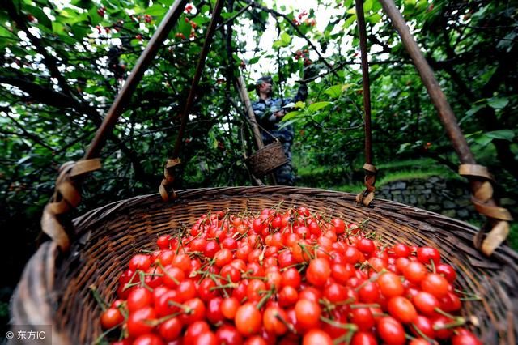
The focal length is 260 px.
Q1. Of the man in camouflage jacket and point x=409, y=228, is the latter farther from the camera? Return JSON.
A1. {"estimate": false}

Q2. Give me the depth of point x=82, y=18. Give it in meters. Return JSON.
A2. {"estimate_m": 1.30}

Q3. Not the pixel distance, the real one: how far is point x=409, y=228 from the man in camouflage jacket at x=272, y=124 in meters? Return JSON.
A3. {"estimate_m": 1.90}

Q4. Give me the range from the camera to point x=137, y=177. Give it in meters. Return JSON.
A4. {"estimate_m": 1.91}

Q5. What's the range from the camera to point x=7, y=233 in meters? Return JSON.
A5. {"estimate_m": 1.52}

